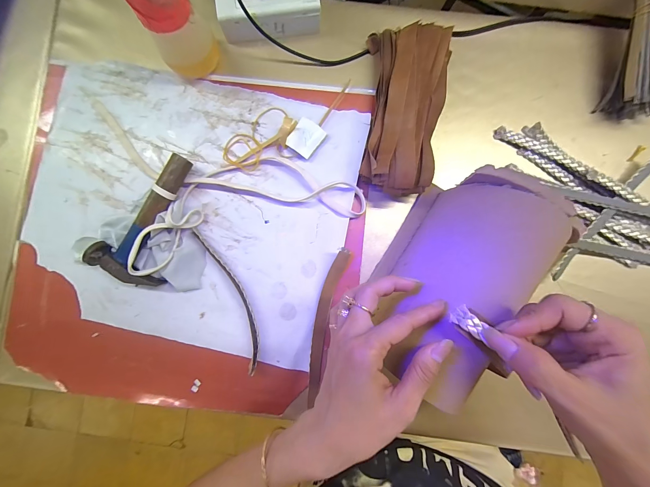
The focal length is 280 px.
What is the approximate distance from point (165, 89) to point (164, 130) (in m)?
0.052

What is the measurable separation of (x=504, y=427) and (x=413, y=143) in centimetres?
38.1

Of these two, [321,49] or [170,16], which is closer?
[170,16]

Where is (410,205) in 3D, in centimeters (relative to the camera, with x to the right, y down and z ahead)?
(10.7, -4.8, 34.4)

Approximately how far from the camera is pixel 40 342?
0.330 meters

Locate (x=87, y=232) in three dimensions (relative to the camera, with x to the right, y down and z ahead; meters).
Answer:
(-0.293, -0.013, 0.340)

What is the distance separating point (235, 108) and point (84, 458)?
145.1cm

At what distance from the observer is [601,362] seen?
0.170 m

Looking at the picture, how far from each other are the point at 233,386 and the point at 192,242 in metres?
0.178

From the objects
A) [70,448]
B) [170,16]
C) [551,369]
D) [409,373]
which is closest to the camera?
[551,369]

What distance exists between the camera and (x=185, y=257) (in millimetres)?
323

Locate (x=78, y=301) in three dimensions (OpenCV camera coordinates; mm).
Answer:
(-297, 70, 333)

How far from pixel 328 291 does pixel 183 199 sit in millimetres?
208

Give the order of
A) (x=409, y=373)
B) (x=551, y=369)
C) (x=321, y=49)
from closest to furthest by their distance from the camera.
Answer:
(x=551, y=369), (x=409, y=373), (x=321, y=49)

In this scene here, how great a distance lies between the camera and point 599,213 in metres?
0.323

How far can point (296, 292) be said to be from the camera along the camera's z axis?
331mm

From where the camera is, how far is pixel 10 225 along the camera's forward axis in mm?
345

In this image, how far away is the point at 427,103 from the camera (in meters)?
0.298

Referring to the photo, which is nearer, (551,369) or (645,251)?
(551,369)

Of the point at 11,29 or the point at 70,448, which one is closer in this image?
the point at 11,29

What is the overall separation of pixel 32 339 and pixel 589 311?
54.4 cm

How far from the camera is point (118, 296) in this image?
0.334m

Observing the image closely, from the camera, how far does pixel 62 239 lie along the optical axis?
0.337 meters
